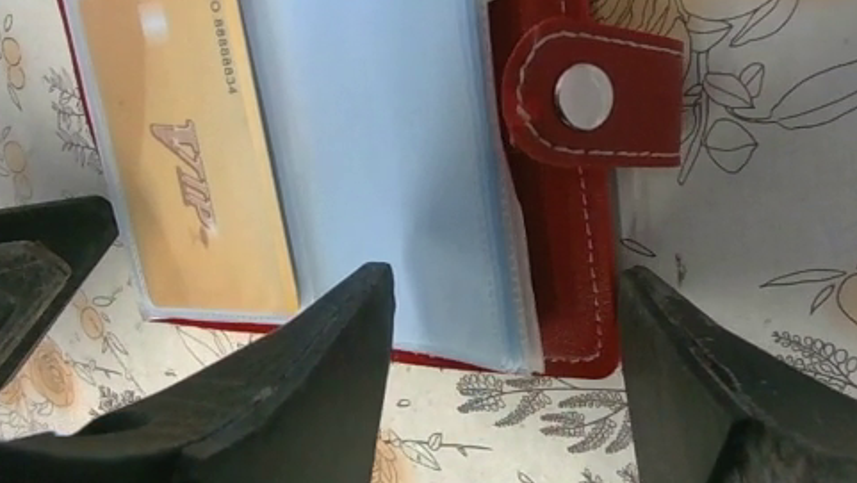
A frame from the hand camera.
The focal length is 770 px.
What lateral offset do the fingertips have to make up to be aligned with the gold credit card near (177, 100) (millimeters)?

80 mm left.

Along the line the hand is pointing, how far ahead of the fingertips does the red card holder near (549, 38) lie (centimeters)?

About 1.1 cm.

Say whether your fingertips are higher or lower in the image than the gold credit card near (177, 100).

Lower.

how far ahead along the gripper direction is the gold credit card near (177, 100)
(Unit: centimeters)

About 5.5 cm.

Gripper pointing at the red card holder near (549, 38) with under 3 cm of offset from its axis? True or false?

False.

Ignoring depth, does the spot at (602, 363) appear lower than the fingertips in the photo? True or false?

True.

